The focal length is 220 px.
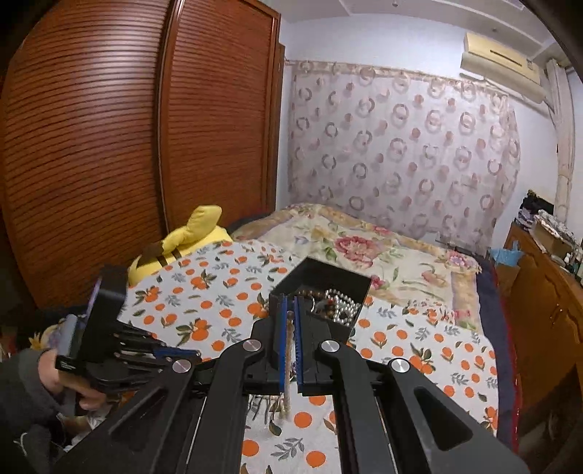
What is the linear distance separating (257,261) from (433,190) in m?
1.864

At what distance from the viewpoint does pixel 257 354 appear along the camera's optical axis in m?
0.076

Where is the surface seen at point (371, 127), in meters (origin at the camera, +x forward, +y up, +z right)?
(1.744, 1.079, 0.733)

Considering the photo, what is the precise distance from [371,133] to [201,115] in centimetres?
153.9

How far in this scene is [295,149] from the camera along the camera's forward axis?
2.211 meters

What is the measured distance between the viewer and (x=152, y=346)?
0.715ft

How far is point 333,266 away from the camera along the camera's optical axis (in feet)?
1.288

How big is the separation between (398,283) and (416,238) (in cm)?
126.5

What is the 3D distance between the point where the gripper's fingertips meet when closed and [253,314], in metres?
0.244

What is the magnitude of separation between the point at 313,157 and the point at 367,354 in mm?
2134

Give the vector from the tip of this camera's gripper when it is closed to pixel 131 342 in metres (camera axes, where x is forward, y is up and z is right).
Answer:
(0.070, -0.077, -0.190)

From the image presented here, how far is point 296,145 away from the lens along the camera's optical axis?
2.182 m

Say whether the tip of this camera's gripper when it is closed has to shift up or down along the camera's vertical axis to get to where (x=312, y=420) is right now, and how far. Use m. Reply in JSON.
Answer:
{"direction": "down", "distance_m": 0.165}

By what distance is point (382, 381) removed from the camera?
6.3 centimetres

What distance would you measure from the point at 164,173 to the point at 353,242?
1.018 m

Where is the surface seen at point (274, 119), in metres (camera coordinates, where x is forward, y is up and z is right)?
(1.266, 0.806, -0.103)

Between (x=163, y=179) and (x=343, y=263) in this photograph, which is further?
(x=343, y=263)

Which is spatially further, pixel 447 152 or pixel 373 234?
pixel 447 152

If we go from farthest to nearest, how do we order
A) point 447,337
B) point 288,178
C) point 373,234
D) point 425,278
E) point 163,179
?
point 288,178 > point 373,234 > point 425,278 > point 163,179 > point 447,337

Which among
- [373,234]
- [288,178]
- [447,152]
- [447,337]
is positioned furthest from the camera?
[288,178]

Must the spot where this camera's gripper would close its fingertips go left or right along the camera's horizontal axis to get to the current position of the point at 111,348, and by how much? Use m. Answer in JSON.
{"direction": "left", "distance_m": 0.192}

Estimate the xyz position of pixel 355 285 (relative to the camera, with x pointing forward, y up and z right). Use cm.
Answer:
(37.9, -6.9, 11.4)

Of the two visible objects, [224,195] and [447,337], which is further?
[224,195]

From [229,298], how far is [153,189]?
69.9 centimetres

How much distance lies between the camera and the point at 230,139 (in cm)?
103.2

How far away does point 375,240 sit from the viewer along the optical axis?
1256 millimetres

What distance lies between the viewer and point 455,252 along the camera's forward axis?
1.153 meters
